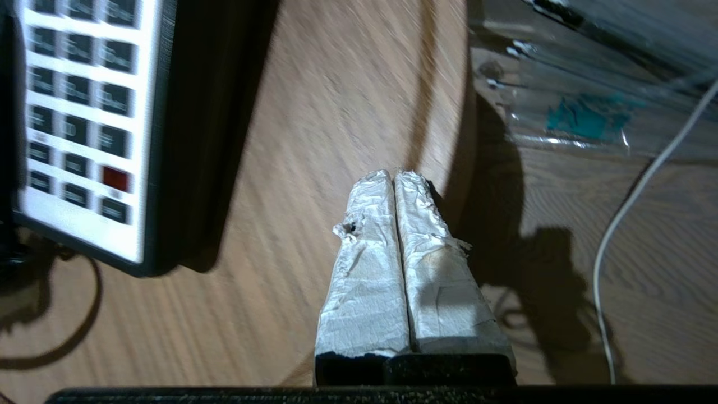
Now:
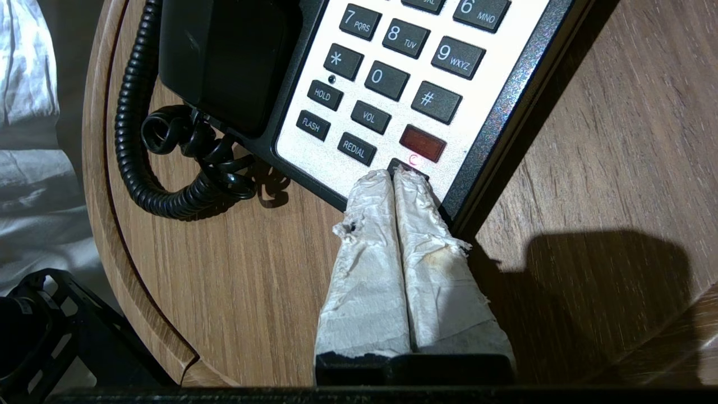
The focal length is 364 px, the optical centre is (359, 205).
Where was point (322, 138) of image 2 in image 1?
[51, 192]
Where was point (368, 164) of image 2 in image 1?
[87, 207]
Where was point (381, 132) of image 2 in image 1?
[88, 176]
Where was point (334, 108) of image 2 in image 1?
[51, 163]
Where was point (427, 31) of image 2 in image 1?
[89, 80]
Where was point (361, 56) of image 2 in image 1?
[55, 112]
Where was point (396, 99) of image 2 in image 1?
[88, 144]
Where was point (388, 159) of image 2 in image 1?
[100, 199]
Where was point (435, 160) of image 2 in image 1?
[127, 191]
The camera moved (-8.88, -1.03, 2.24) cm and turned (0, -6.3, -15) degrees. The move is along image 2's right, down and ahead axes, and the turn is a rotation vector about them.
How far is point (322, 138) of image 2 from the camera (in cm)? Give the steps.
Same point in image 1: (51, 192)
Lens distortion: small
With the camera's turn undone = (51, 192) rotated by (0, 6.3, 15) degrees = (126, 125)
Disparity in x = 126 − 322 = -196 px
Pixels from centre = 126 − 359 = -233 px
Depth = (focal length × move right − pixels from centre × move ahead) ÷ disparity = (364 × (-8.88) − (-233) × 2.24) ÷ (-196) = (-3232.32 − (-521.92)) ÷ (-196) = -2710.4 ÷ (-196) = 13.8 cm
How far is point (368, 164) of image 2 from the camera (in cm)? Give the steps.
Same point in image 1: (87, 207)
Lens distortion: small
With the camera's turn undone = (87, 207) rotated by (0, 6.3, 15) degrees = (152, 146)
Disparity in x = 152 − 368 = -216 px
Pixels from centre = 152 − 359 = -207 px
Depth = (focal length × move right − pixels from centre × move ahead) ÷ disparity = (364 × (-8.88) − (-207) × 2.24) ÷ (-216) = (-3232.32 − (-463.68)) ÷ (-216) = -2768.64 ÷ (-216) = 12.8 cm
